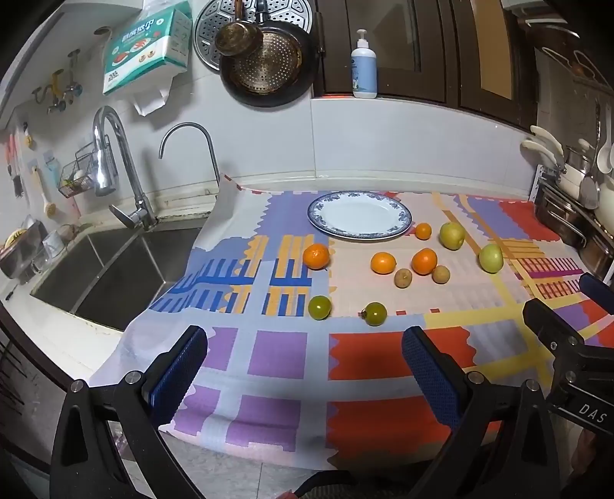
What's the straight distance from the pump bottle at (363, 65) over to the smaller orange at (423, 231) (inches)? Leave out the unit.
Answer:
15.6
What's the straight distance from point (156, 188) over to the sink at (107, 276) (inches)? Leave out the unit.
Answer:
12.6
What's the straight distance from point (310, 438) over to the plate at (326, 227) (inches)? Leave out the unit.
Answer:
13.7
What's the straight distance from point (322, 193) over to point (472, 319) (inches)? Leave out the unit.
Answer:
17.3
